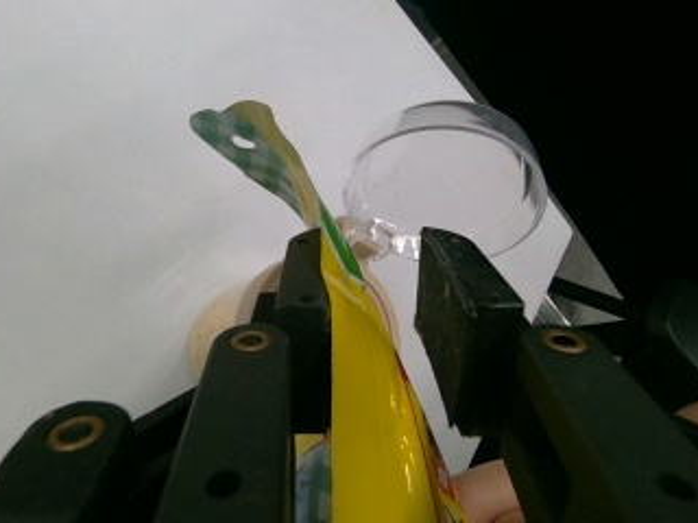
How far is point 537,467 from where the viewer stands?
72 millimetres

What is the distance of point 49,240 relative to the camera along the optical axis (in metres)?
0.238

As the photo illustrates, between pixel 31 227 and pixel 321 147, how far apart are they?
7.70 inches

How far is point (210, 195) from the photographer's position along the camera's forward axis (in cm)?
29.4

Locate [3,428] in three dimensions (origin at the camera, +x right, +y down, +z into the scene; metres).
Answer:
(-0.160, 0.077, 0.211)

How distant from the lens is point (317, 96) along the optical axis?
0.359 metres

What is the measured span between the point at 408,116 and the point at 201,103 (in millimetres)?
183

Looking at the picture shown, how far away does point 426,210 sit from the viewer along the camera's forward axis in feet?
0.695

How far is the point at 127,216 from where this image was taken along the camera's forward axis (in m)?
0.263

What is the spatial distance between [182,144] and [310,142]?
9.5 centimetres

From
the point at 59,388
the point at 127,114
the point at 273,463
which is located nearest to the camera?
the point at 273,463

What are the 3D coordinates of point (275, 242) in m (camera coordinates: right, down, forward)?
(-0.048, -0.012, 0.311)

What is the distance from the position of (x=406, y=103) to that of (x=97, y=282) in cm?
28.7

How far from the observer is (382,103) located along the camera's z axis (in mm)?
395

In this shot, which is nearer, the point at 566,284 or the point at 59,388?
the point at 59,388

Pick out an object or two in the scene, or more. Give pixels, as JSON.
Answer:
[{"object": "glossy yellow snack bag", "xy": [363, 360]}]

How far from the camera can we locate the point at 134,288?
0.840 feet
